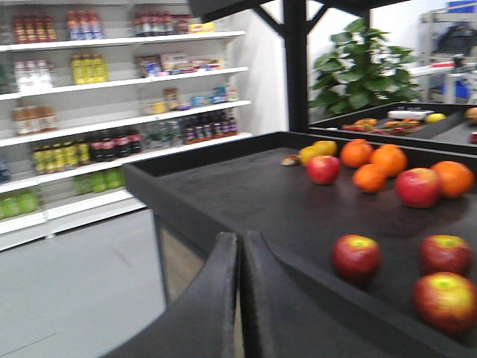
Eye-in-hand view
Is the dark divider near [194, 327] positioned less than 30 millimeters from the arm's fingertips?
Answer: No
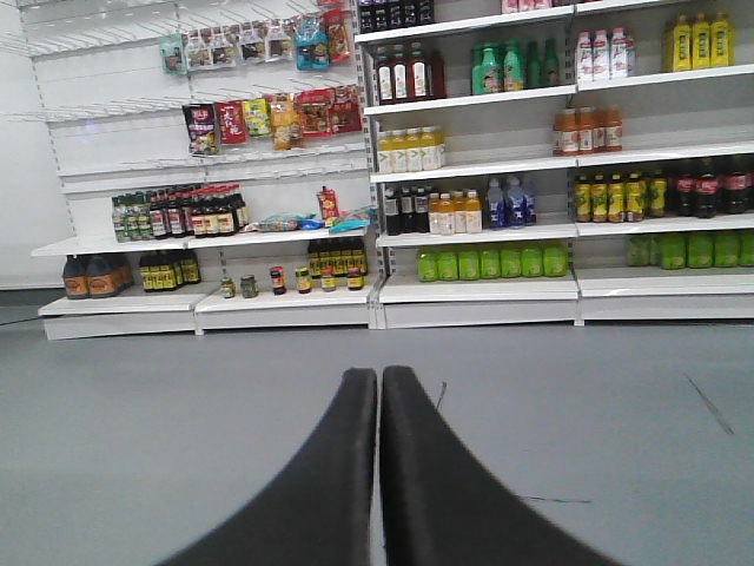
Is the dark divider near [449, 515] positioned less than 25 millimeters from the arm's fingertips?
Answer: No
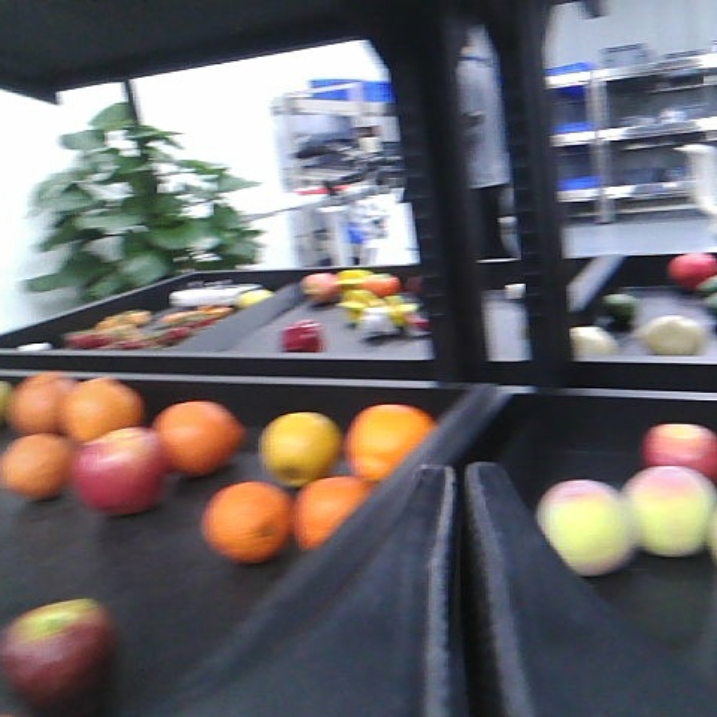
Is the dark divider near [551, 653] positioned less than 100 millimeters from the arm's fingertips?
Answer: Yes
